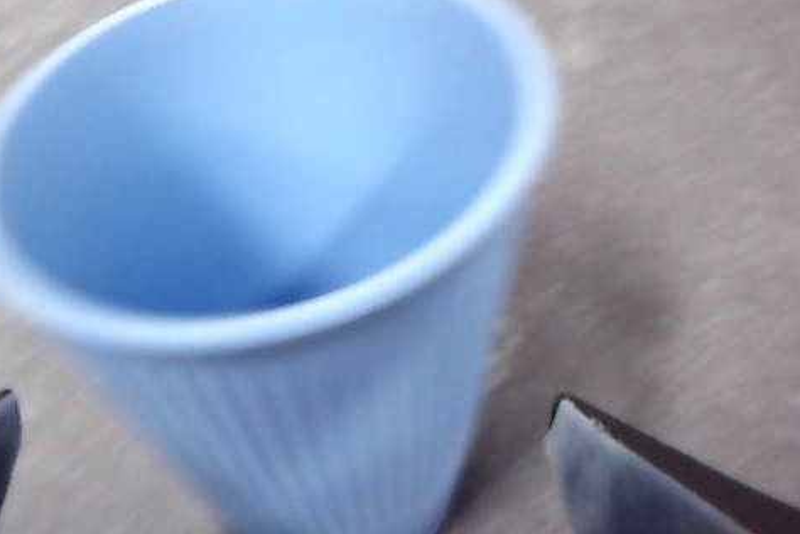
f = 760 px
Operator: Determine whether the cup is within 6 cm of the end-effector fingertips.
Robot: yes
